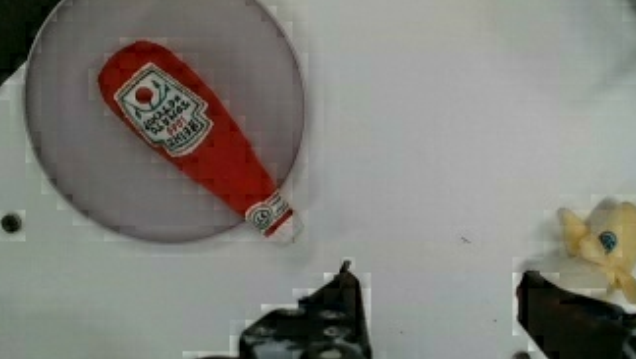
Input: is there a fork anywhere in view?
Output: No, there's no fork in view.
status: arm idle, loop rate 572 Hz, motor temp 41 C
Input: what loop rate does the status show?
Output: The loop rate is 572 Hz.
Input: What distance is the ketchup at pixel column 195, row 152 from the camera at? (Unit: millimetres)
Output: 488 millimetres.
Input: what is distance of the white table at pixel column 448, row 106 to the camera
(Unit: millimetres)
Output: 552 millimetres.
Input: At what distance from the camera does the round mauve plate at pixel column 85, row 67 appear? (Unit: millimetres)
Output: 495 millimetres.
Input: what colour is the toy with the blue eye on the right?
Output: It's pale yellow.
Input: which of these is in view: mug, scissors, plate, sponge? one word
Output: Plate
